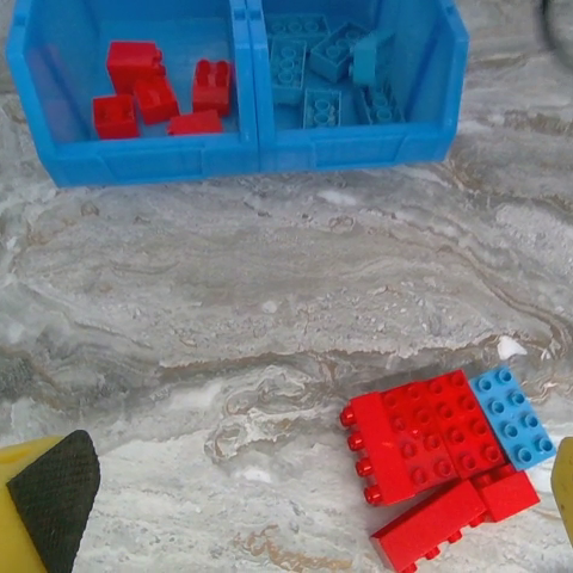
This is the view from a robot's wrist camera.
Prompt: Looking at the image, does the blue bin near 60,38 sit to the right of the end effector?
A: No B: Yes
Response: A

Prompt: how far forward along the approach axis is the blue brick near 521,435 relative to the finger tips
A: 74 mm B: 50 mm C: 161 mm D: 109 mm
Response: C

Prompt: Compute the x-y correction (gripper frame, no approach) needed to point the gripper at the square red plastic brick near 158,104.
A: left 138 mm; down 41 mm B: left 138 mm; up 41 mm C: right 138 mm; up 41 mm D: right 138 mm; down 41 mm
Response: B

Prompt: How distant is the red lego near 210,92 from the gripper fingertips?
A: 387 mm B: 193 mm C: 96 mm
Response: A

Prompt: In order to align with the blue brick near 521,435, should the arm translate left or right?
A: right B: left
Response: A

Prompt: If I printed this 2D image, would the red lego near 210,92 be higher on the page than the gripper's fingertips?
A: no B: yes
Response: B

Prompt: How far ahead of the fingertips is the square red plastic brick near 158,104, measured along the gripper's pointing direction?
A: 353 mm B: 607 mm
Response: A

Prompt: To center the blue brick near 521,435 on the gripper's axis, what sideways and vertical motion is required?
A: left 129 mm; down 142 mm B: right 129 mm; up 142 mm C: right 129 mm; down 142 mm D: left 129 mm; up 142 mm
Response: C

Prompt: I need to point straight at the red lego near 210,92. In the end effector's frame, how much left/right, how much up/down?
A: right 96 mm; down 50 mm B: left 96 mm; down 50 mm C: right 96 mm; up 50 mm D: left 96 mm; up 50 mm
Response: D

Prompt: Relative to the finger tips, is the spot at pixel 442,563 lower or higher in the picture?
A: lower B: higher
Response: A

